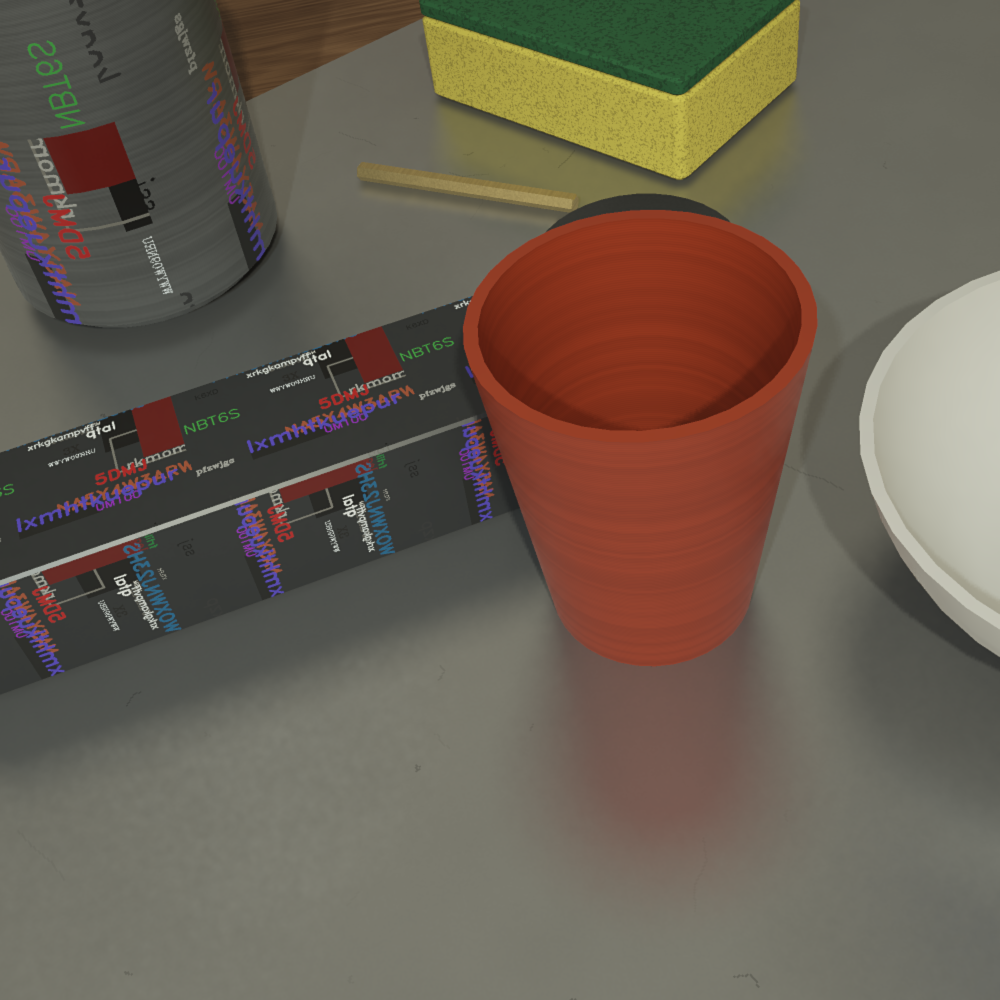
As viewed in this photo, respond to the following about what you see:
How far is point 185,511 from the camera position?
31.2 centimetres

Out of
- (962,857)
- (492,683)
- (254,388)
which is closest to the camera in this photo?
(962,857)

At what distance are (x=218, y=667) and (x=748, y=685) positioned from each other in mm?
129

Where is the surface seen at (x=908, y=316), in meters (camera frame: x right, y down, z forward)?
(0.118, -0.053, 0.383)

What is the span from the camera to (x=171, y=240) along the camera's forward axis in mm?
397

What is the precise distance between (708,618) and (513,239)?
0.176 meters

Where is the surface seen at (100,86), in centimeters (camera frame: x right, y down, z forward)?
(-10.8, -11.2, 35.7)

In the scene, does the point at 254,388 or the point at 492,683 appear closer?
the point at 492,683

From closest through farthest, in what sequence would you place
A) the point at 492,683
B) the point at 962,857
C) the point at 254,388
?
the point at 962,857
the point at 492,683
the point at 254,388

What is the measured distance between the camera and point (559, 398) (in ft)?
1.015

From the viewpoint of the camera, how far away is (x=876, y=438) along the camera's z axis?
296 millimetres

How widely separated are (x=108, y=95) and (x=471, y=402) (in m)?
0.136

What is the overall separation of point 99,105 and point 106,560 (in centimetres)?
13.2

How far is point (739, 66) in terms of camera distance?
0.433 meters

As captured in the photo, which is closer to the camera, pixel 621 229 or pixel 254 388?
pixel 621 229

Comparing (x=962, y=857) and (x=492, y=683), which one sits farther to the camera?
(x=492, y=683)

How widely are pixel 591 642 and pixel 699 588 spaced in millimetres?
37

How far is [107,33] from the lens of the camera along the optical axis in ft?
1.147

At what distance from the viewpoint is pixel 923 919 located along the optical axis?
10.43 inches

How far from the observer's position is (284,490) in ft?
1.036

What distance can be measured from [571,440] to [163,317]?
211 millimetres

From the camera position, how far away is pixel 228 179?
15.87 inches

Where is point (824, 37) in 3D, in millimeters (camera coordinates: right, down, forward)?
(120, -171, 488)
